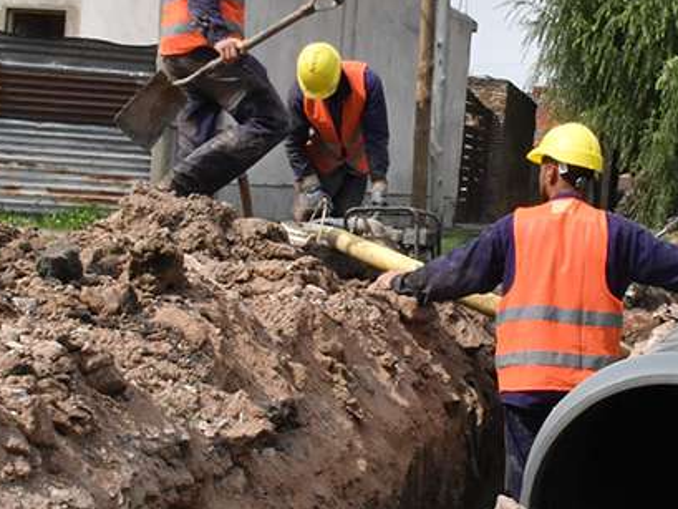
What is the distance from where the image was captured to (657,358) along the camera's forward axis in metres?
3.34

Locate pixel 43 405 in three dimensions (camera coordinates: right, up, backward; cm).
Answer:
(-84, -43, -463)

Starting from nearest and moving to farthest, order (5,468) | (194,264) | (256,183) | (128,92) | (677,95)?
(5,468) < (194,264) < (128,92) < (256,183) < (677,95)

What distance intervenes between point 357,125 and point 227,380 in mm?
3945

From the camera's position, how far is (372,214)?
846 cm

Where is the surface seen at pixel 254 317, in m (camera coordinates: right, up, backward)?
(-0.33, -0.25, -6.25)

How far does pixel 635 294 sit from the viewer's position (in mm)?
8867

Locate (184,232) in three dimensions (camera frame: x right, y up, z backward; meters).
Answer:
(-0.69, 0.10, -7.23)

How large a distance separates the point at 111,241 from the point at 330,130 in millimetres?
3090

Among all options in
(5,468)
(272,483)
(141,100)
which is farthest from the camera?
(141,100)

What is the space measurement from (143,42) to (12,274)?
10.9m

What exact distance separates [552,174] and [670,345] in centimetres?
254

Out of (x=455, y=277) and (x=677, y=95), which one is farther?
(x=677, y=95)

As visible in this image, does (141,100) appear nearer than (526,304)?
No

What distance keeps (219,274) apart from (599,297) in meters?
1.85

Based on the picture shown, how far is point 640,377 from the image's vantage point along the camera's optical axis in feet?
10.7

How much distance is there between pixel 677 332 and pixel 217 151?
4.25m

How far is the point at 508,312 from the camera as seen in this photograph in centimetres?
586

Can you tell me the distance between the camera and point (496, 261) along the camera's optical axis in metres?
5.98

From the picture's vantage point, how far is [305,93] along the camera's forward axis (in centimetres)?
920

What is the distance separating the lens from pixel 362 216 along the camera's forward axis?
839 centimetres

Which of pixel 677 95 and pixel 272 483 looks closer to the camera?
pixel 272 483

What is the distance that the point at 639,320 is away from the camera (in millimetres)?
8248
